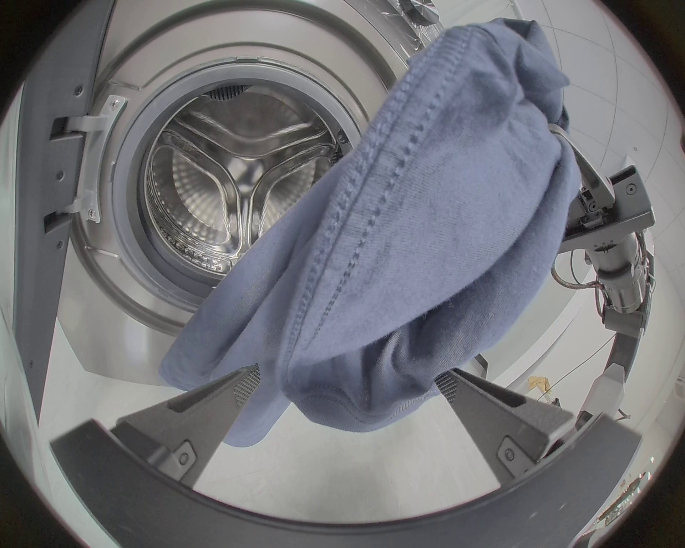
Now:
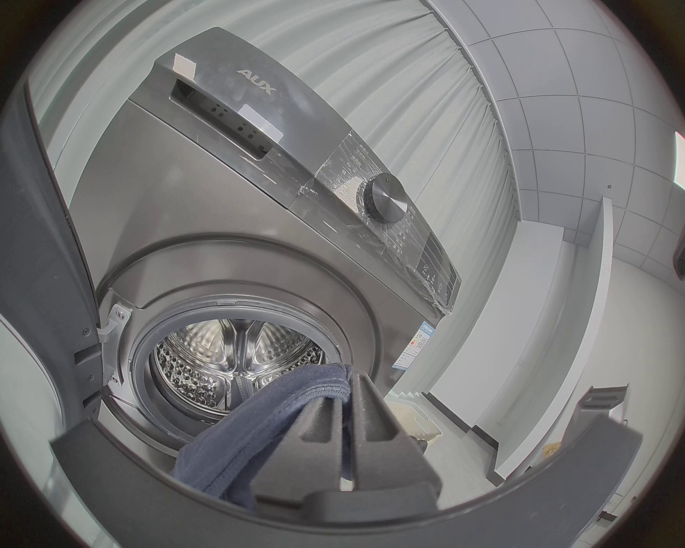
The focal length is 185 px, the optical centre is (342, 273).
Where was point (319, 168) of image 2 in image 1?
out of view
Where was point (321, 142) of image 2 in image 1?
out of view
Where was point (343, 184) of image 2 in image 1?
out of view
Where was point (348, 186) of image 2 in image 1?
out of view
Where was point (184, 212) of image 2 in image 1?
out of view
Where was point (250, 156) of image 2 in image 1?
out of view
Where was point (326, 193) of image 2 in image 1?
out of view
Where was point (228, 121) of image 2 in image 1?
out of view
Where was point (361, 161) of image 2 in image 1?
out of view
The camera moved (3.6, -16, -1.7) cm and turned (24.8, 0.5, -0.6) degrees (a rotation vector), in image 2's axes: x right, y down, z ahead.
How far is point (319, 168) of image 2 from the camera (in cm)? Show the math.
Match in image 1: out of view, so can't triangulate
Estimated depth ≈ 16.4 cm
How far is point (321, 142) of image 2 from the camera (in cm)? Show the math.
Match in image 1: out of view, so can't triangulate
Estimated depth ≈ 16.1 cm
